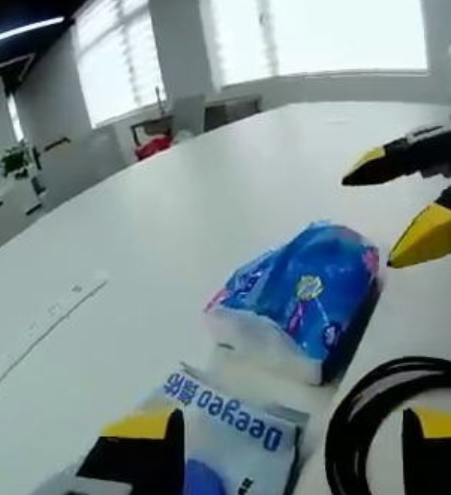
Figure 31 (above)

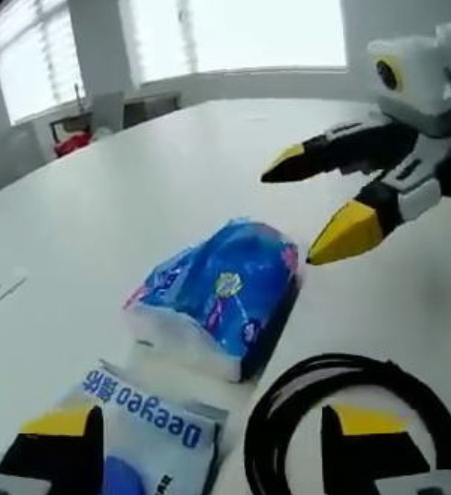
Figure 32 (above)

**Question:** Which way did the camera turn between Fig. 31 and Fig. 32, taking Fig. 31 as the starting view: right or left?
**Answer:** right

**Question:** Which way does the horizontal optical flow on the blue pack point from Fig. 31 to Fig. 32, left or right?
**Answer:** left

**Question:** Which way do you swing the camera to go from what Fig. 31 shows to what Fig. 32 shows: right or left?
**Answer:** right

